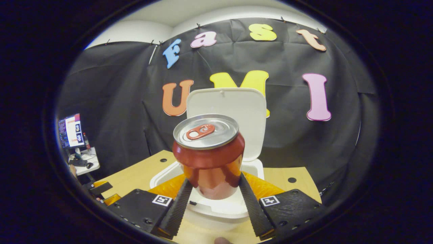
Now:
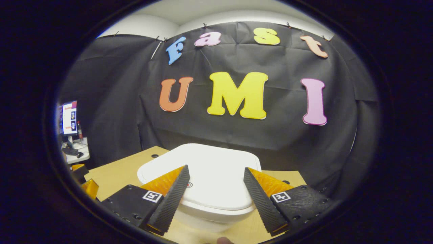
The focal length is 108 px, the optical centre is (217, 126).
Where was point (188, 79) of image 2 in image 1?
[188, 82]
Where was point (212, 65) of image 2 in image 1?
[211, 66]
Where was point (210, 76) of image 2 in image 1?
[210, 78]
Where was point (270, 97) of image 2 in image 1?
[272, 95]
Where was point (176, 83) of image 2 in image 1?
[177, 87]
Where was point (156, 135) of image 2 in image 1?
[163, 139]
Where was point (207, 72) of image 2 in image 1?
[207, 73]
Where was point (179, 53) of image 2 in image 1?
[176, 56]
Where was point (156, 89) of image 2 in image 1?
[158, 94]
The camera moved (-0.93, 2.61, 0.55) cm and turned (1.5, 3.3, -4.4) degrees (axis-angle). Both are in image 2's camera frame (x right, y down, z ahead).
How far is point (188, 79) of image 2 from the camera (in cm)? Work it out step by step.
Same point in image 1: (188, 82)
Lens distortion: too large to triangulate
Depth by eye: about 67.8 cm
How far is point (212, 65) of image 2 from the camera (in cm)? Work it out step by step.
Same point in image 1: (211, 66)
Lens distortion: too large to triangulate
Depth by eye: about 60.9 cm
